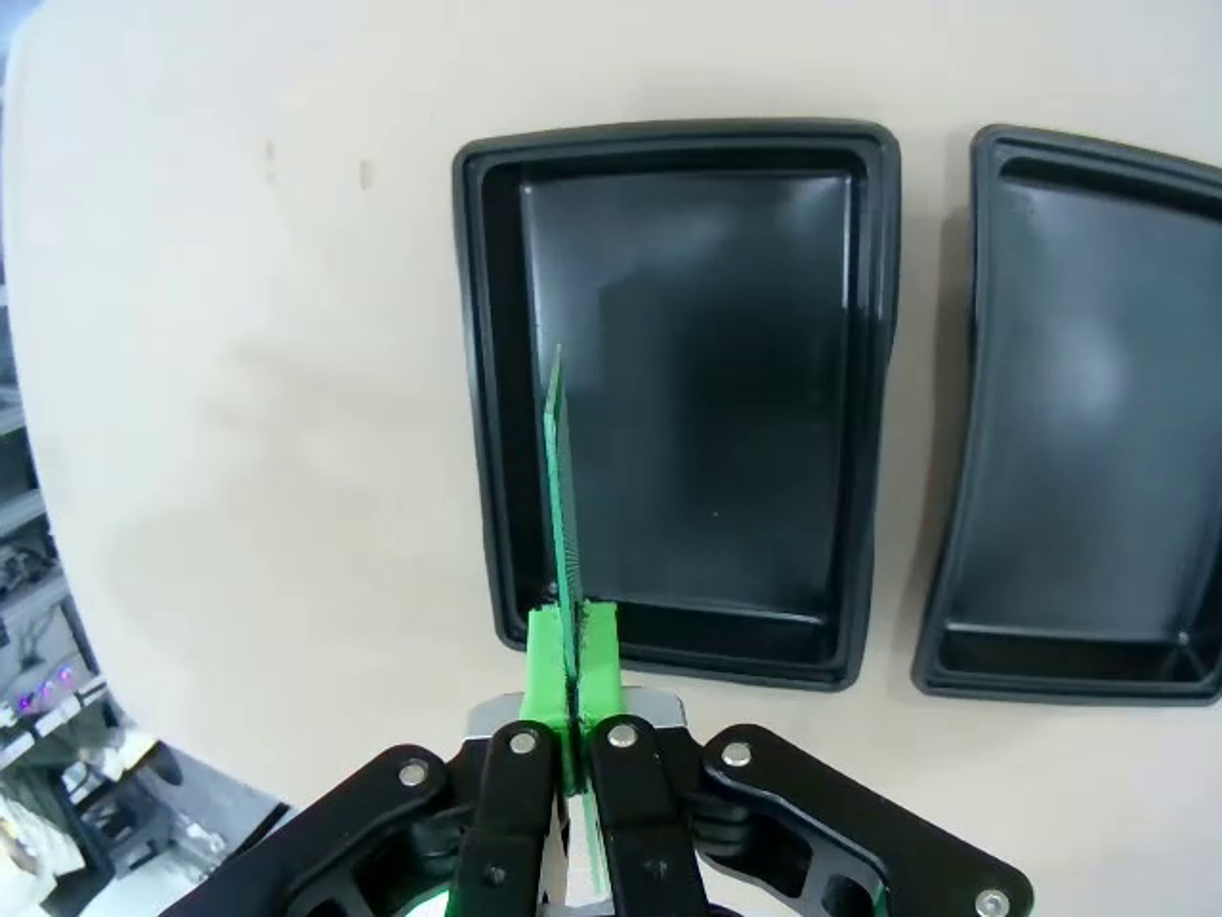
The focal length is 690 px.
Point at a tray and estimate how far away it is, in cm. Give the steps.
Pixel: (701, 262)
Endpoints: (474, 404), (881, 404)
Apparent size = 881 - 474 = 407 px
Actual size ≈ 13.4 cm
Depth = focal length · actual size / apparent size = 690 · 13.4 / 407 = 22.7 cm
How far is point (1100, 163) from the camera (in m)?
0.152
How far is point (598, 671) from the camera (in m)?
0.124
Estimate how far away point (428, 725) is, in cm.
34.5
